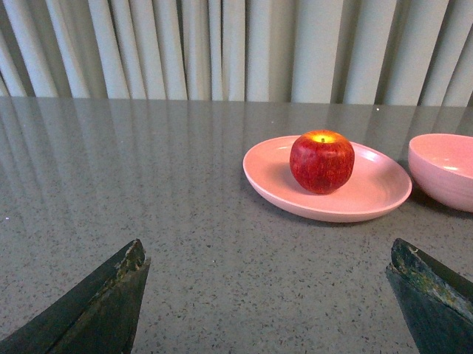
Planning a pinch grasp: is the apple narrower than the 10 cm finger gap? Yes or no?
yes
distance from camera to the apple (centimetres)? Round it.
Approximately 31 cm.
